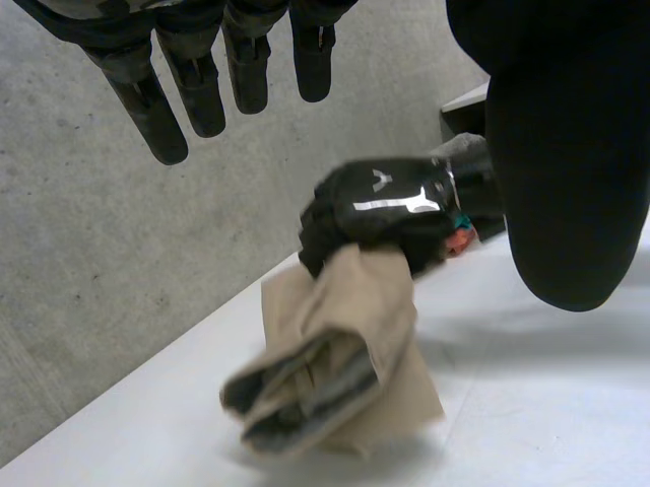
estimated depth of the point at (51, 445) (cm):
53.3
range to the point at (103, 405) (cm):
58.7
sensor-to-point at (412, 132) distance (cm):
149.1
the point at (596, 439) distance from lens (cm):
28.5
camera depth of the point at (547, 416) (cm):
31.6
